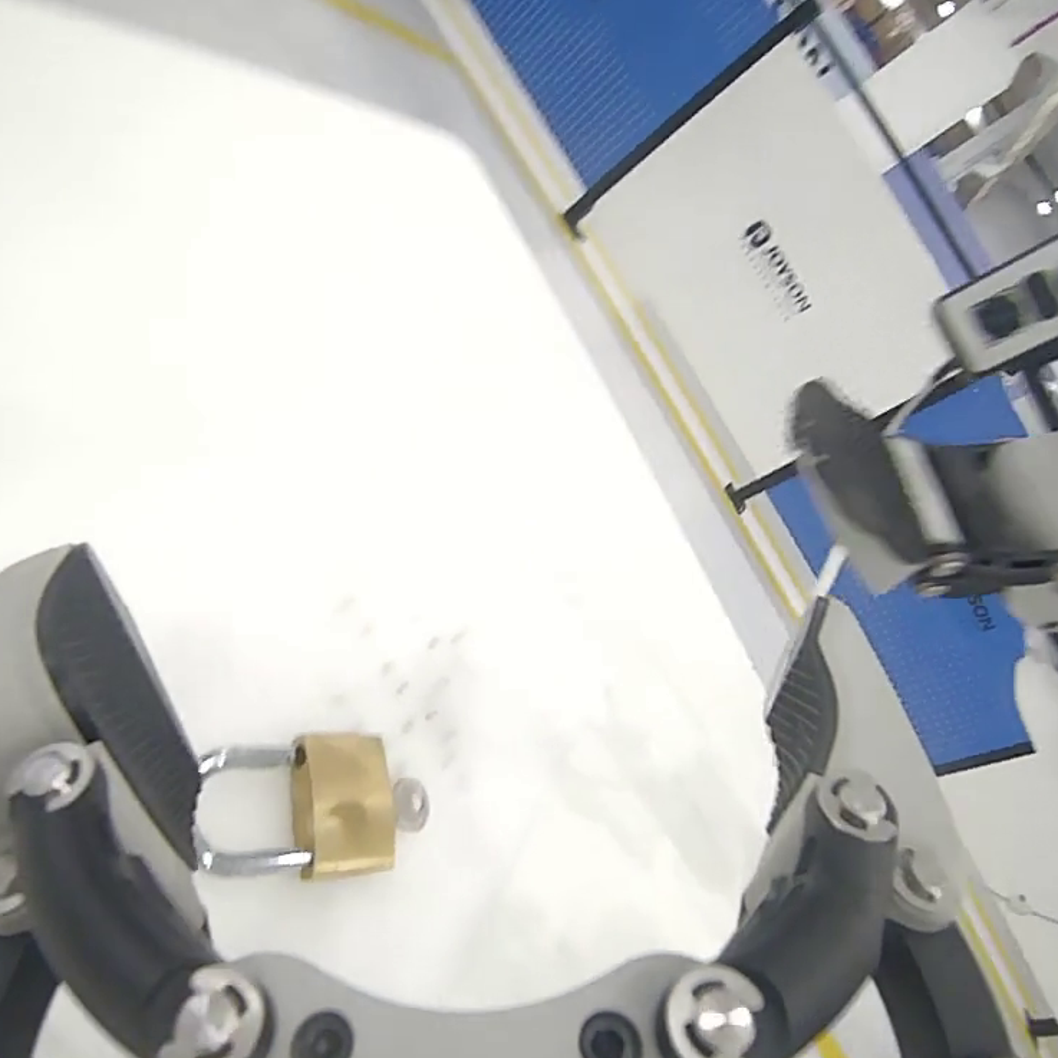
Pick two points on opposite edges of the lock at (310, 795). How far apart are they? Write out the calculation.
Real size ≈ 4.4 cm
Edges: (308, 734), (314, 879)
Size in the image = √((314 − 308)² + (879 − 734)²) = 145 px
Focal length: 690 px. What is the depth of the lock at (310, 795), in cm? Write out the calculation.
Distance = focal length × real size / size in the image = 690 × 4.4 / 145 = 20.9 cm
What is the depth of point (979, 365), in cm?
23.7
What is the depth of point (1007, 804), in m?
3.138
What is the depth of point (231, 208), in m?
0.310
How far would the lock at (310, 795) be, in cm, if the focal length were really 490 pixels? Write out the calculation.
Distance = focal length × real size / size in the image = 490 × 4.4 / 145 = 14.9 cm
